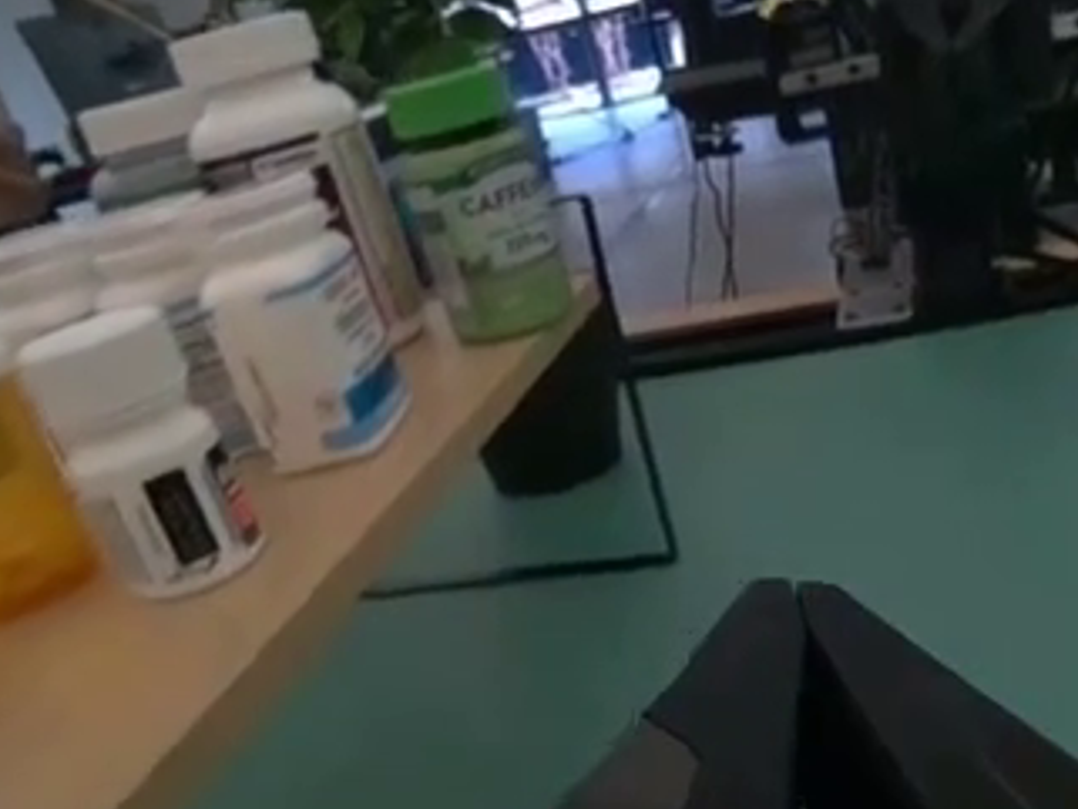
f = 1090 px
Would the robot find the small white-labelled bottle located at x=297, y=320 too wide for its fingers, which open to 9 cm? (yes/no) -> no
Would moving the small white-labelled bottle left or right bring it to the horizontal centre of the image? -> right
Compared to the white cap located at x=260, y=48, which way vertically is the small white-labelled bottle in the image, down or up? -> down
